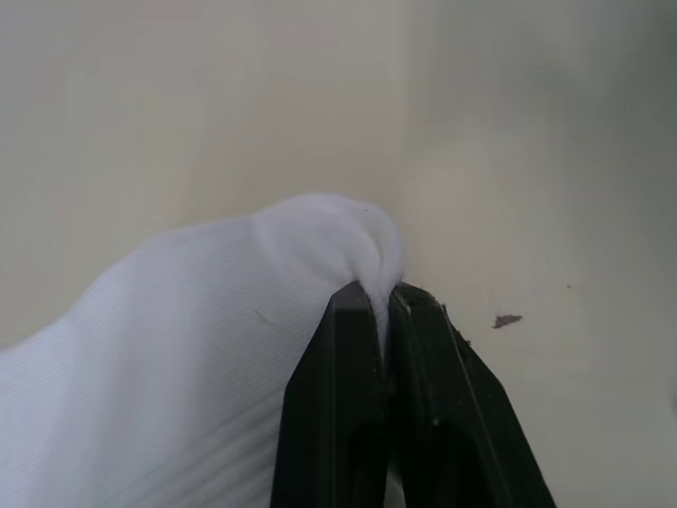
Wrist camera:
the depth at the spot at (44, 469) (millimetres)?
81

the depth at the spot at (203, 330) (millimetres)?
91

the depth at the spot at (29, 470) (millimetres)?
82

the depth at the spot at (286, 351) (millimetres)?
88

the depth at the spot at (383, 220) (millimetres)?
108

